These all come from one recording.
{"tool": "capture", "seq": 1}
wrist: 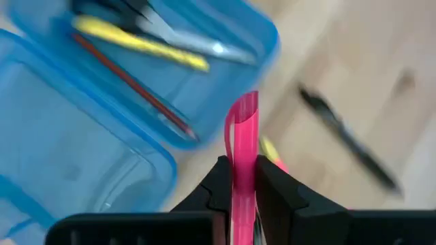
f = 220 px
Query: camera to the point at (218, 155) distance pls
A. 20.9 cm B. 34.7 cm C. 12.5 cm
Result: A.
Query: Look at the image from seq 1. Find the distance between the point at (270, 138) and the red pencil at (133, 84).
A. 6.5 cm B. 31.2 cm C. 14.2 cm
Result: C.
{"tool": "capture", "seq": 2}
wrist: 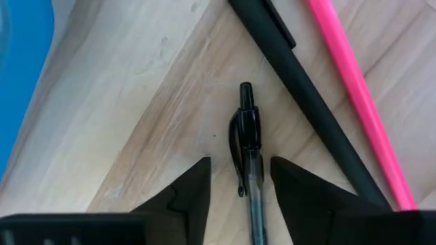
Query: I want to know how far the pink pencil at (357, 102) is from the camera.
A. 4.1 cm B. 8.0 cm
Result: B.
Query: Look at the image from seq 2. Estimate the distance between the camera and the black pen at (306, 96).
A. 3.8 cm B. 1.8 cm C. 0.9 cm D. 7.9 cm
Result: D.
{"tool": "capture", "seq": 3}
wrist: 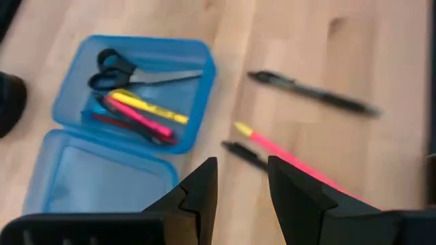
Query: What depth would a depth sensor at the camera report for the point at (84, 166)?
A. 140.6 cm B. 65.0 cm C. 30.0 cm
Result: C.
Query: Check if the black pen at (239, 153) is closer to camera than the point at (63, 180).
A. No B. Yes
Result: B.
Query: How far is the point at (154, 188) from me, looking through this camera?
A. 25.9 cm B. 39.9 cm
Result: A.
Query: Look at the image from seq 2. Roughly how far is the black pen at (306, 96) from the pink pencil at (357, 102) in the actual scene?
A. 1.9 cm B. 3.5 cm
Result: A.
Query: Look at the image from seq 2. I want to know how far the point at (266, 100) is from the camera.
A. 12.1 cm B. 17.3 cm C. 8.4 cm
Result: C.
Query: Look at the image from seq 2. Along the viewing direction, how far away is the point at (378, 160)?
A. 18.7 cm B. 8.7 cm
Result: B.
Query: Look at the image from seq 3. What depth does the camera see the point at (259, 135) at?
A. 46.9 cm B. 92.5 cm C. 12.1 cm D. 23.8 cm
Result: D.
